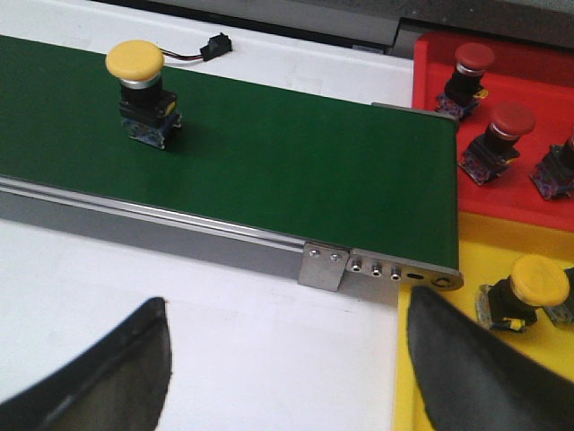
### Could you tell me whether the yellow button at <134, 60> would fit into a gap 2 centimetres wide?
nope

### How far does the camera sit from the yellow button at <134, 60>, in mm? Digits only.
303

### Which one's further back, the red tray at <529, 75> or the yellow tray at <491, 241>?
red tray

